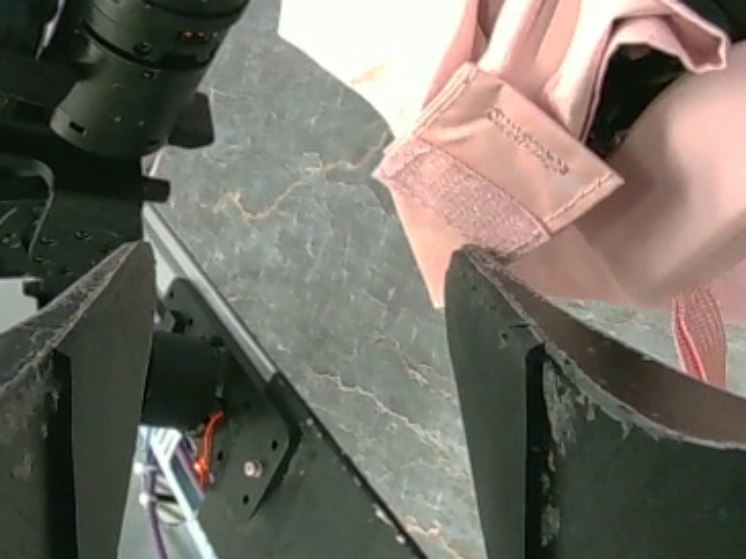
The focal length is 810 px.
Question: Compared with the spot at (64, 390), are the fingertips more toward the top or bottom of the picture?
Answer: The fingertips are closer to the top edge than the spot at (64, 390).

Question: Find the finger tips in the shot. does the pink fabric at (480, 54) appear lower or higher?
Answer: In the shot, the pink fabric at (480, 54) appears higher than the finger tips.

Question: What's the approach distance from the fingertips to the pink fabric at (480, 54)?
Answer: The pink fabric at (480, 54) is 0.6 inches ahead.

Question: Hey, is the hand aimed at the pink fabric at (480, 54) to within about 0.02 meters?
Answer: No

